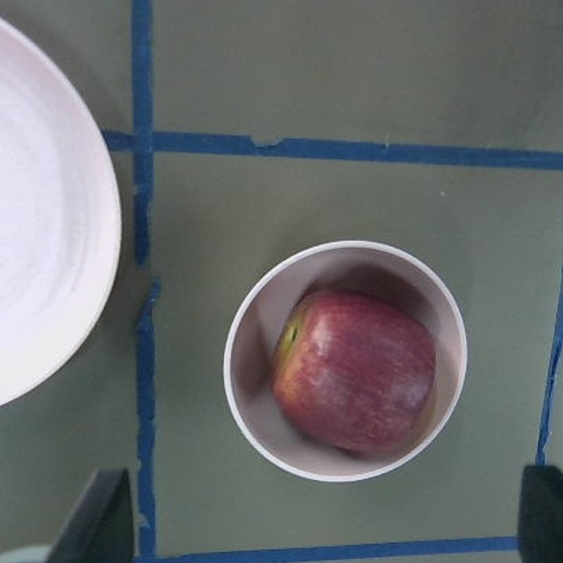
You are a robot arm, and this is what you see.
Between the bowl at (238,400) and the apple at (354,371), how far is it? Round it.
6 cm
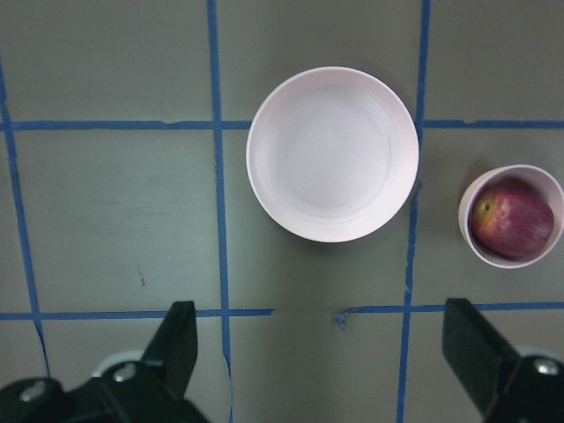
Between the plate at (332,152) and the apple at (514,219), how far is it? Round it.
22 cm
